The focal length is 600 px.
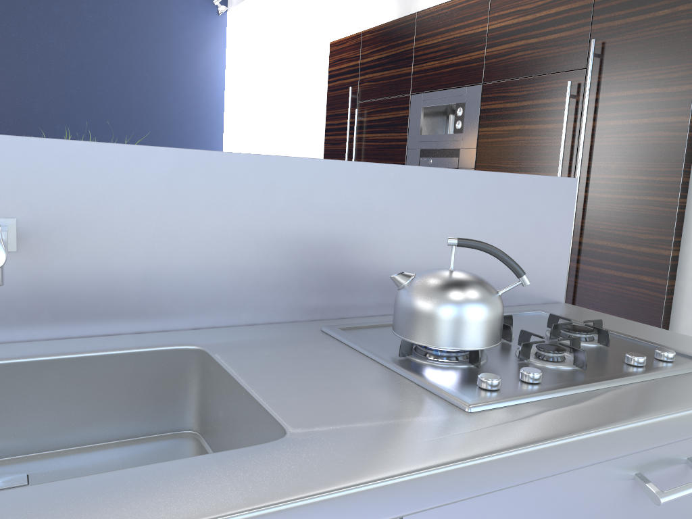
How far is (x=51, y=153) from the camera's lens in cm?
114

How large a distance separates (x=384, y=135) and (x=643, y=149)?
2.33m

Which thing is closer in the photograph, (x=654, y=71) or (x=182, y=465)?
(x=182, y=465)

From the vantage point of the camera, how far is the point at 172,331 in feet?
4.24

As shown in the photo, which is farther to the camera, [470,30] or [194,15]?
[194,15]

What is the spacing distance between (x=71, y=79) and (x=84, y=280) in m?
6.50

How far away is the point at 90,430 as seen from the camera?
3.75 feet

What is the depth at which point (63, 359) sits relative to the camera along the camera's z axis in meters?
1.10

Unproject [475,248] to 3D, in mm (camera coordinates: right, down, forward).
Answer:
(257, -22, 1191)

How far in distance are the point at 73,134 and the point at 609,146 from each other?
5.94 meters

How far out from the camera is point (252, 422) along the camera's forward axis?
3.16ft

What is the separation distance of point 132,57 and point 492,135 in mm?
5018

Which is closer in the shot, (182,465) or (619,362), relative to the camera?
(182,465)

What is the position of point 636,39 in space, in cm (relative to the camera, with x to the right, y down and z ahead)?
(141, -107, 291)

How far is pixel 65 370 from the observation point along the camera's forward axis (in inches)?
43.5

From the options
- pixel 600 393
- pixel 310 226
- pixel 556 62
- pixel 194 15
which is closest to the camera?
pixel 600 393

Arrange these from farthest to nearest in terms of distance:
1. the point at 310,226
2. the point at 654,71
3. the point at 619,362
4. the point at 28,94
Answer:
the point at 28,94
the point at 654,71
the point at 310,226
the point at 619,362

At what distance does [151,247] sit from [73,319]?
21cm

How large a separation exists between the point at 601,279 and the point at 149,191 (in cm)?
256

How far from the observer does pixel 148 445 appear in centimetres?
117

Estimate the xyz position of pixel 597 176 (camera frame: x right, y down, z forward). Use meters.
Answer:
(1.31, -0.43, 3.12)

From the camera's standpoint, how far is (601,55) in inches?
121

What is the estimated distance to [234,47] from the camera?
26.0 feet
